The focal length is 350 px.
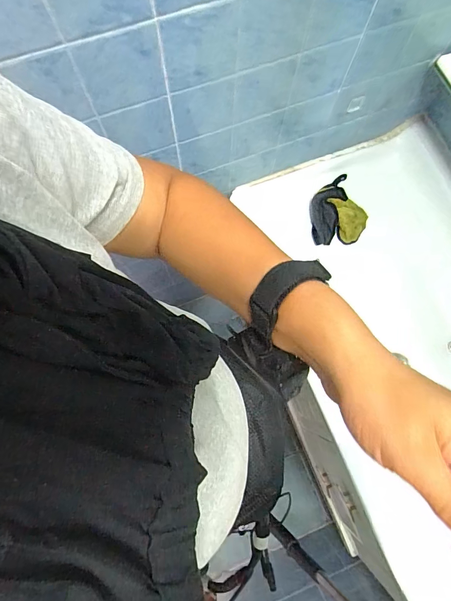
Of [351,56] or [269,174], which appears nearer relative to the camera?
[351,56]

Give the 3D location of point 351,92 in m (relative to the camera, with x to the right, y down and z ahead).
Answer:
(0.217, -0.360, 0.606)

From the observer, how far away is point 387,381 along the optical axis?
188mm

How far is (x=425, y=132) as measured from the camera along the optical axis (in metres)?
0.767

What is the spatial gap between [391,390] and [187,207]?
0.684 ft

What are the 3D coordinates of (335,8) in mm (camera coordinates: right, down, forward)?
(137, -362, 435)

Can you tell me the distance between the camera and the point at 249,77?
493 mm

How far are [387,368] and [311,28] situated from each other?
0.464 m

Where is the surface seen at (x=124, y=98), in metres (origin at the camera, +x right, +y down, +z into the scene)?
(-0.129, -0.257, 0.446)

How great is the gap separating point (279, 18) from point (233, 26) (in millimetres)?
59

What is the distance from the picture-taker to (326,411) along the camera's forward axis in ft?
2.220

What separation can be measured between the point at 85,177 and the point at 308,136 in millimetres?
577

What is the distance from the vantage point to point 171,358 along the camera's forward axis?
20.5 cm

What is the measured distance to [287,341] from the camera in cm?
25.2

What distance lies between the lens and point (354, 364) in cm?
20.2

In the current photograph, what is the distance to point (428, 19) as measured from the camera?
1.674 feet

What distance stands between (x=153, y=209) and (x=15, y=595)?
25.1cm

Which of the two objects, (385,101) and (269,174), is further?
(269,174)

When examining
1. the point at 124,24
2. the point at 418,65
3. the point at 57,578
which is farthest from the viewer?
the point at 418,65

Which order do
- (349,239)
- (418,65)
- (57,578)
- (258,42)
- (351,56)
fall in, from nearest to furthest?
(57,578)
(258,42)
(351,56)
(418,65)
(349,239)

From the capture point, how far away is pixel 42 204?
194mm

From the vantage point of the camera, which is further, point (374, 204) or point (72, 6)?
point (374, 204)

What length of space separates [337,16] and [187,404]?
510 millimetres
